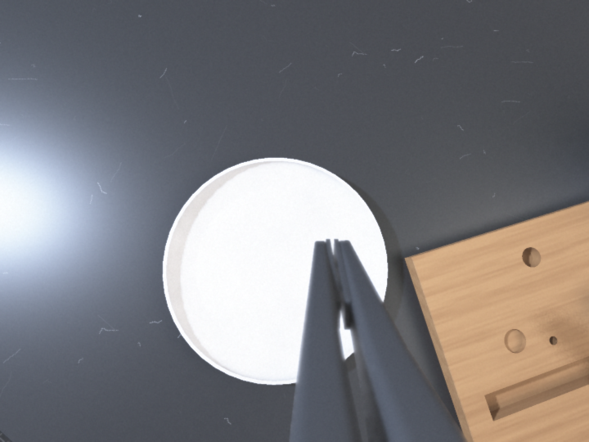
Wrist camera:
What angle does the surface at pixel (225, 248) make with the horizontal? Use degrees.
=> 0 deg.
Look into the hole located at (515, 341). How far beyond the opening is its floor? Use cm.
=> 0.3cm.
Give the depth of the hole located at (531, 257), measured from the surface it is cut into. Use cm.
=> 0.8cm.
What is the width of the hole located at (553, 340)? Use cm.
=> 0.6cm.
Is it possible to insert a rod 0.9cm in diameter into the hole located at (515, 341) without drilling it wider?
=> Yes.
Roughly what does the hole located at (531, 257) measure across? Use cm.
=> 1.4cm.
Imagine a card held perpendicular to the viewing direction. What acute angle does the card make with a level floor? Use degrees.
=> 10 deg.
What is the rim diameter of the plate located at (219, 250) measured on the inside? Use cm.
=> 13.9cm.
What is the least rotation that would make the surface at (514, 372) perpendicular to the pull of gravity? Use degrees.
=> 0 deg.
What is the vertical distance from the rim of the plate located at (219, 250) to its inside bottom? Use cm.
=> 1.1cm.
